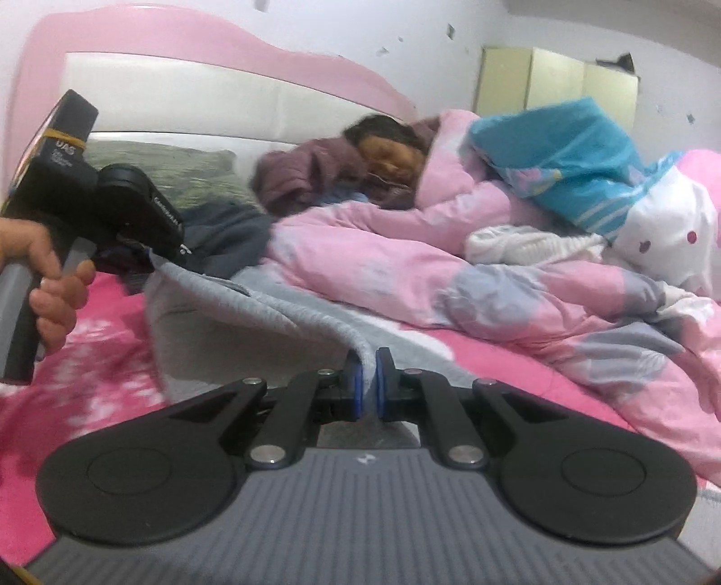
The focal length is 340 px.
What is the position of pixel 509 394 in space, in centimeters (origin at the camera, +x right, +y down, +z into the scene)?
(3.8, 2.9, 8.1)

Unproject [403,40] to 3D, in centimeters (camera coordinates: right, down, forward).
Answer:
(16.2, -111.6, 123.9)

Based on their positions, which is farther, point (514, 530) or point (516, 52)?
point (516, 52)

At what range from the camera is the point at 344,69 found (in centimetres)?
104.3

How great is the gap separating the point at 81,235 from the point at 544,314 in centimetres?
53.5

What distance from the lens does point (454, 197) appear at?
25.56 inches

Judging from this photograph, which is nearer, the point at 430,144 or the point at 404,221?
the point at 404,221

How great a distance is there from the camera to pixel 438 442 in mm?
62

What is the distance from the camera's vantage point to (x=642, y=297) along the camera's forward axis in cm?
37.6

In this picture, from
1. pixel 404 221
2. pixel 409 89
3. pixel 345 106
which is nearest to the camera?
pixel 404 221

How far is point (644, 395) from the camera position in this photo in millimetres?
309

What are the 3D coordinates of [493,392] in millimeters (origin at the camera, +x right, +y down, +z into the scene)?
(34, 29, 83)

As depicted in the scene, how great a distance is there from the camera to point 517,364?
0.43 meters

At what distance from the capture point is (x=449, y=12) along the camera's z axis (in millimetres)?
1402

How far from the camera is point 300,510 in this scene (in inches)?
1.72

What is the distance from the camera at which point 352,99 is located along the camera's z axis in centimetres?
109.2

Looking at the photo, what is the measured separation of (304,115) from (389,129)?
29.4 cm

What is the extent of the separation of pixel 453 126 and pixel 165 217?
0.78 m

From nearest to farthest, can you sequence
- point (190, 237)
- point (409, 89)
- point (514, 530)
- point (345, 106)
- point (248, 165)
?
point (514, 530)
point (190, 237)
point (248, 165)
point (345, 106)
point (409, 89)

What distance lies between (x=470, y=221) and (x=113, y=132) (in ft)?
2.69

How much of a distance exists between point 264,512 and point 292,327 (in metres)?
0.12

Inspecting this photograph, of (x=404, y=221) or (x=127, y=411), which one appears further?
(x=404, y=221)

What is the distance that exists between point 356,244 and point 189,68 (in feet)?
2.21
